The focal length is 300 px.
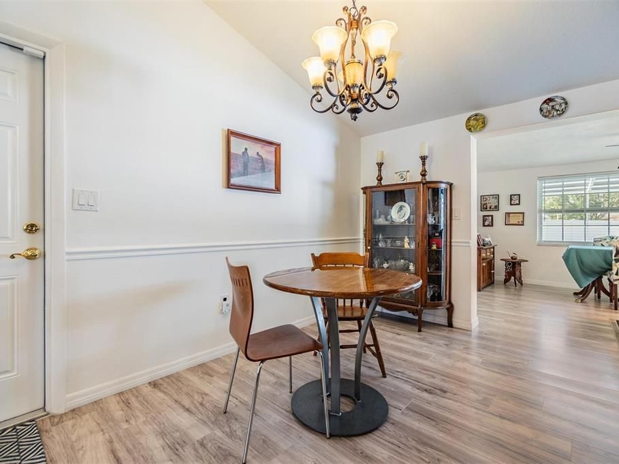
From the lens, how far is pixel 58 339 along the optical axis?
168 centimetres

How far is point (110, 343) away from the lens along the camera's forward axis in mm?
1868

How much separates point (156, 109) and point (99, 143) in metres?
0.45

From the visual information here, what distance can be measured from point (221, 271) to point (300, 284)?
3.82 ft

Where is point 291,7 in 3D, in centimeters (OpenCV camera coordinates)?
(-13, -166, 219)

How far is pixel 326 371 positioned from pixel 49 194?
189cm

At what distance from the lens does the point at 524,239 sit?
5.74m

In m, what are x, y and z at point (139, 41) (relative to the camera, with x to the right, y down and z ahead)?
(-1.13, -1.26, 1.98)

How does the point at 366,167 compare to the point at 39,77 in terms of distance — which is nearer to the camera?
the point at 39,77

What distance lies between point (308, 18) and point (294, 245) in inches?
76.3

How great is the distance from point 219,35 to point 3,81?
1461mm

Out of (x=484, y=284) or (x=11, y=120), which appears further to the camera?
(x=484, y=284)

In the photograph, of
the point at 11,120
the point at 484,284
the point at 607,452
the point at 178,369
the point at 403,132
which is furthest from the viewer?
the point at 484,284

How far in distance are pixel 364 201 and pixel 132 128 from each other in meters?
2.62

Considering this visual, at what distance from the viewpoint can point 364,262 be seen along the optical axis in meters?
2.32

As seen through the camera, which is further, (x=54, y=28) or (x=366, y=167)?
(x=366, y=167)

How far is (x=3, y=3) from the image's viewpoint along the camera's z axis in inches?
58.9

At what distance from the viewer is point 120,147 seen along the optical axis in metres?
1.89

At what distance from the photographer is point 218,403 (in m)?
1.77

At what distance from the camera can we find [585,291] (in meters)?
4.29

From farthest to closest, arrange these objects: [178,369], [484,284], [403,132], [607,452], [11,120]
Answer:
[484,284]
[403,132]
[178,369]
[11,120]
[607,452]

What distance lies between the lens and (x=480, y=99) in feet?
9.22

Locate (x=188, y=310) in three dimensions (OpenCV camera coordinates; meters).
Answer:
(-0.91, 0.59, 2.24)
